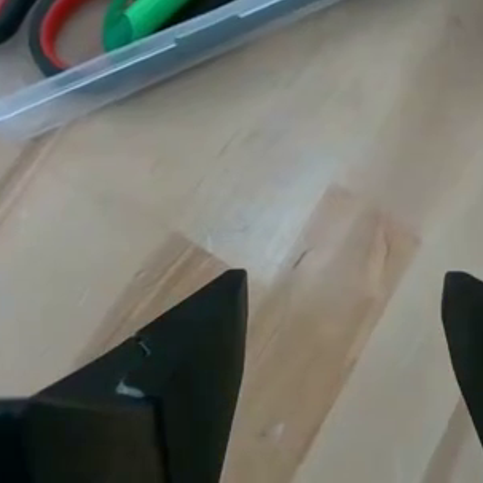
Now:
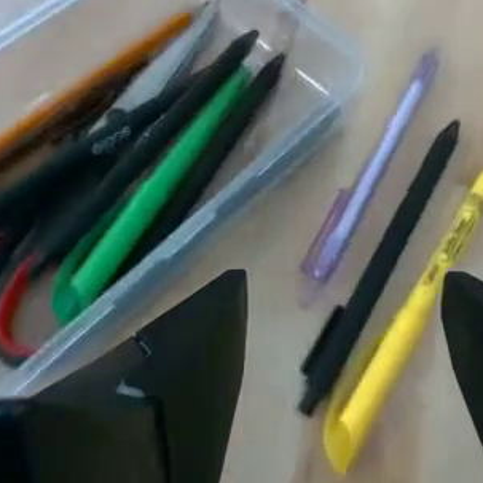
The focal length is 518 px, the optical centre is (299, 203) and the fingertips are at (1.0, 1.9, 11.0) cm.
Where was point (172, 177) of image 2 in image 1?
out of view
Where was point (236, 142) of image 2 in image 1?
out of view
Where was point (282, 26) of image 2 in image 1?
out of view
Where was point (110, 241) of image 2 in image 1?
out of view
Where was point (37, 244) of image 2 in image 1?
out of view
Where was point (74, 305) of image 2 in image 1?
[124, 34]
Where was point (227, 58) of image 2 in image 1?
out of view
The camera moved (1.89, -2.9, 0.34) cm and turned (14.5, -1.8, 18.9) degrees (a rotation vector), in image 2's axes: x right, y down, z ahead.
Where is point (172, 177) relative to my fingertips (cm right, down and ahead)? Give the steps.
Same point in image 1: out of view, so can't triangulate
Estimated depth ≈ 22.5 cm
Right of the camera = (x - centre x) * depth / focal length = (172 - 299) * 22.5 / 518 = -5.5 cm
Down from the camera = (y - centre y) * depth / focal length = (177 - 203) * 22.5 / 518 = -1.1 cm
Offset = (right, down, depth) - fingertips = (-5.5, -1.1, 22.5) - (1.0, 1.9, 11.0) = (-6.5, -3.0, 11.5) cm
Between the fingers? no
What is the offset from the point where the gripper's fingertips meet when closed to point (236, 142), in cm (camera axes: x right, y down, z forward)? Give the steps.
Same point in image 1: out of view, so can't triangulate
Estimated depth ≈ 24.9 cm
Right of the camera = (x - centre x) * depth / focal length = (236 - 299) * 24.9 / 518 = -3.0 cm
Down from the camera = (y - centre y) * depth / focal length = (142 - 203) * 24.9 / 518 = -2.9 cm
Offset = (right, down, depth) - fingertips = (-3.0, -2.9, 24.9) - (1.0, 1.9, 11.0) = (-4.0, -4.8, 13.9) cm
Between the fingers? no
